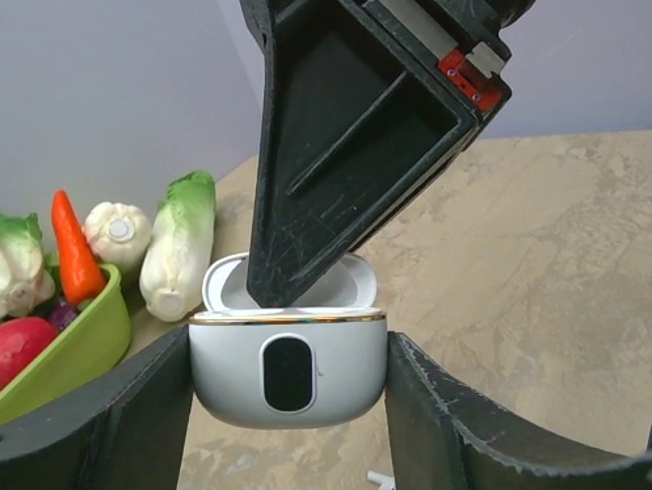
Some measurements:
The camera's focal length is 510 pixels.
I'm trying to tell which is farther from the camera, the surface at (x=68, y=435) or the surface at (x=398, y=17). Answer in a sentence.

Of the surface at (x=68, y=435) and the surface at (x=398, y=17), the camera is farther from the surface at (x=398, y=17).

Which has the larger distance to the camera, the surface at (x=40, y=238) or the surface at (x=518, y=421)? Answer in a sentence.

Between the surface at (x=518, y=421) and the surface at (x=40, y=238), the one that lies farther from the camera is the surface at (x=40, y=238).

Which is further off, the surface at (x=437, y=24) or the surface at (x=108, y=185)? Answer in a sentence.

Depth comparison of the surface at (x=437, y=24) and the surface at (x=108, y=185): the farther is the surface at (x=108, y=185).

